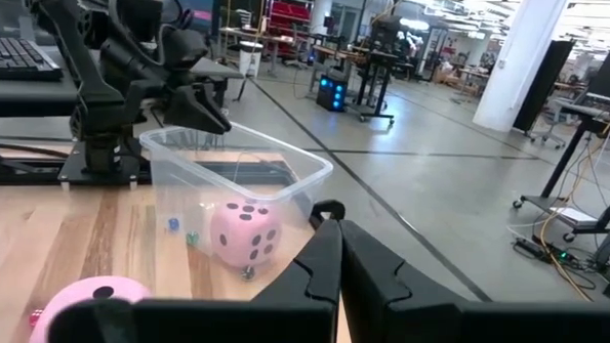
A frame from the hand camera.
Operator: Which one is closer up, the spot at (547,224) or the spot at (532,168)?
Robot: the spot at (547,224)
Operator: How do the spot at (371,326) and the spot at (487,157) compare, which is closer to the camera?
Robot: the spot at (371,326)
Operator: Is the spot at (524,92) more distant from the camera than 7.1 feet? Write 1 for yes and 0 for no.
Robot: 1
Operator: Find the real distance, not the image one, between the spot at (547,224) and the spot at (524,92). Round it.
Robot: roughly 11 feet
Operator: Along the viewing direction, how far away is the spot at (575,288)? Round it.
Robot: roughly 7 feet
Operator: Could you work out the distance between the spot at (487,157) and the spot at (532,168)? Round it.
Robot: roughly 2 feet
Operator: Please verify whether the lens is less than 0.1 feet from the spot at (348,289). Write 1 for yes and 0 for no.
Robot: 0
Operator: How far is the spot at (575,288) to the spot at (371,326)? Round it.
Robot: roughly 9 feet
